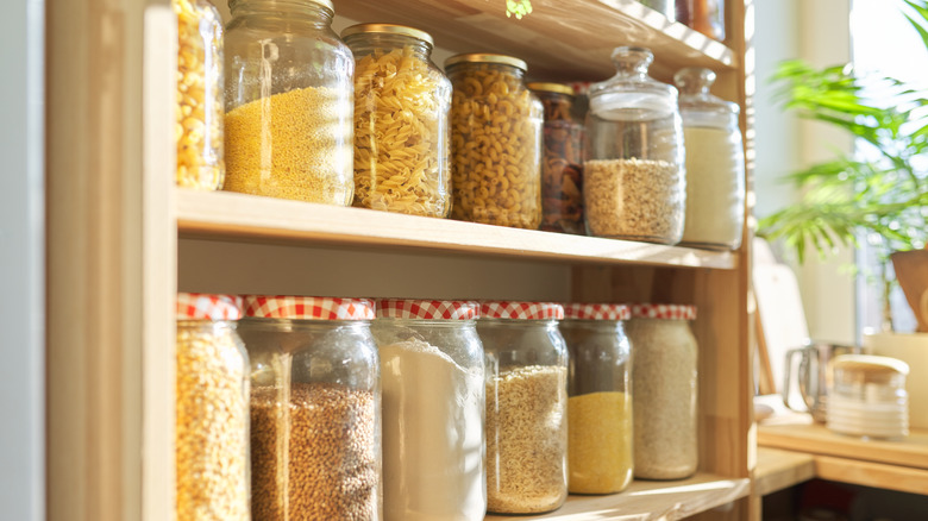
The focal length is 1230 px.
Query: How much length does the glass jar at 525,406 have?
[A] 27.8 centimeters
[B] 17.0 centimeters
Result: B
Query: The red checkered fabric lid cover at 308,307 — real length?
[A] 37.8 centimeters
[B] 8.7 centimeters
[C] 23.2 centimeters
[D] 14.2 centimeters
Result: B
Query: Find the distance between the upper wooden shelf at 408,232 and the camera.
[A] 86.6 centimeters
[B] 271.6 centimeters
[C] 126.7 centimeters
[D] 185.5 centimeters
Result: A
